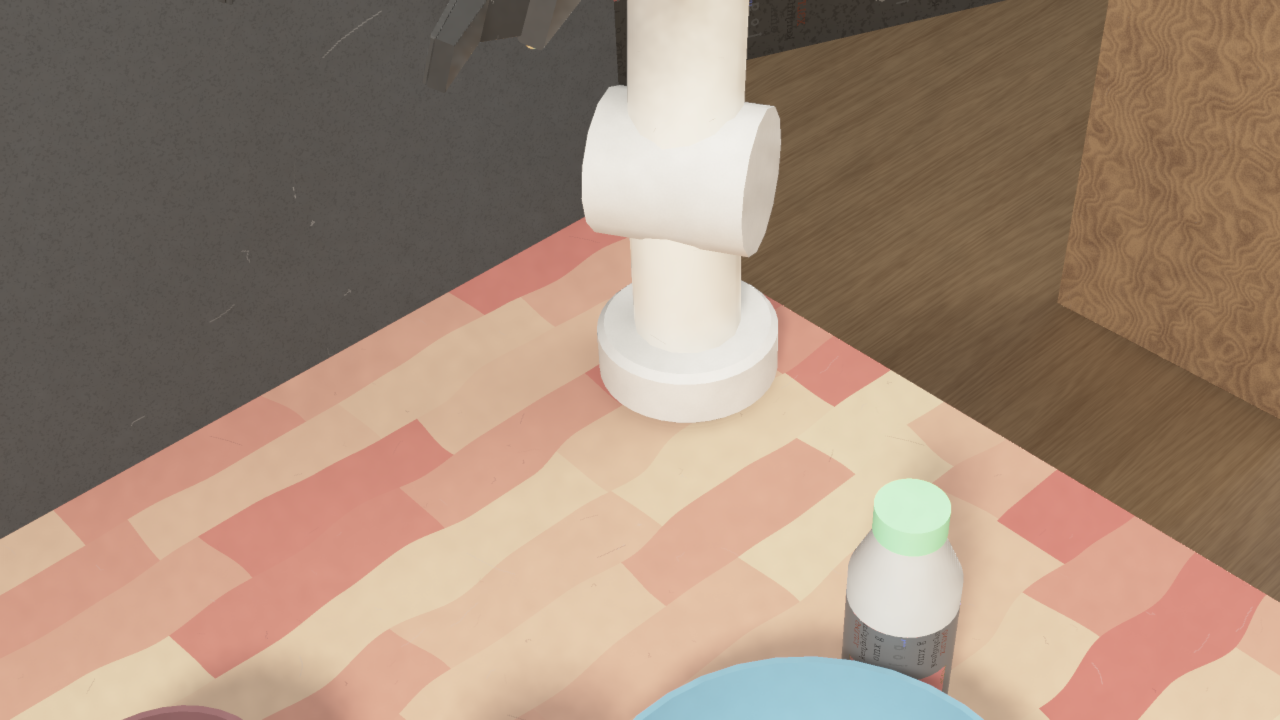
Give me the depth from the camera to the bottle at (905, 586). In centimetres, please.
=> 61.5 centimetres.
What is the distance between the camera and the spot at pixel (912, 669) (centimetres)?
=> 64.0 centimetres.
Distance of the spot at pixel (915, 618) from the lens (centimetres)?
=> 61.9 centimetres.
